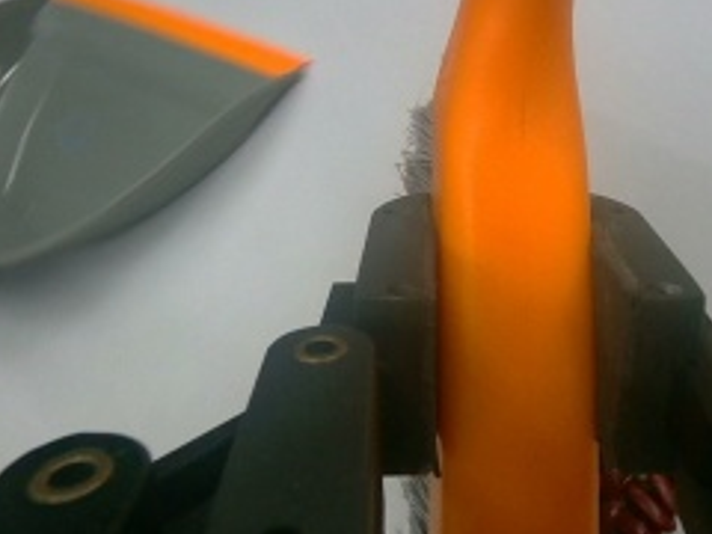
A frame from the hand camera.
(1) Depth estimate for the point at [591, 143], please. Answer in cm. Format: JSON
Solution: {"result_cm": 21.5}
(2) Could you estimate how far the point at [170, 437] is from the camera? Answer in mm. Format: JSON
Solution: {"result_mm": 239}
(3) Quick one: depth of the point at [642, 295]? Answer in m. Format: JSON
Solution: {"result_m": 0.071}
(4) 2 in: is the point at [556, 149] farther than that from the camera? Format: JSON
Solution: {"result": true}
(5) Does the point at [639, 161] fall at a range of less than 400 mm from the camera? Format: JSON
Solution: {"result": true}
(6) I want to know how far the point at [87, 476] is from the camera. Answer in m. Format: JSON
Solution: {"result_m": 0.066}
